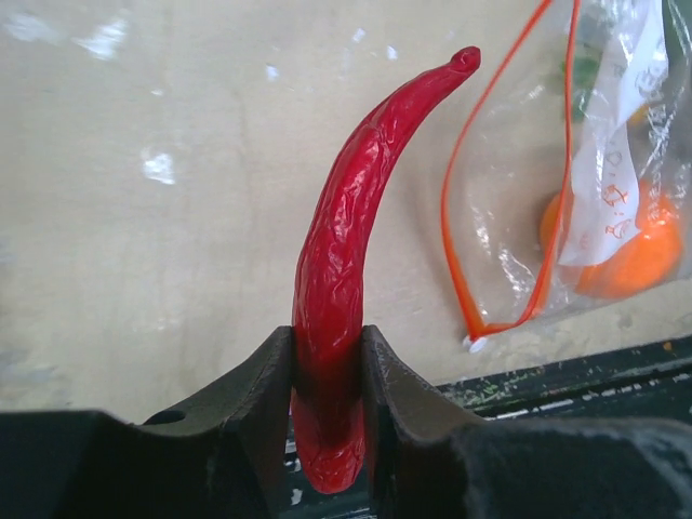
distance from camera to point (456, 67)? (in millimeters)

Somewhere near 141 millimeters.

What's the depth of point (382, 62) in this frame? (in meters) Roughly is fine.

Point (382, 62) sits about 0.25 meters away.

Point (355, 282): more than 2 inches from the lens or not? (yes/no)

yes

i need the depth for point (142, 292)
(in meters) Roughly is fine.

I'd say 0.26 meters.

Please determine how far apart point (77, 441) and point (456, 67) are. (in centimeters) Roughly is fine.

It comes to 15 centimeters.

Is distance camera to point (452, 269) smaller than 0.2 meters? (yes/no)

no

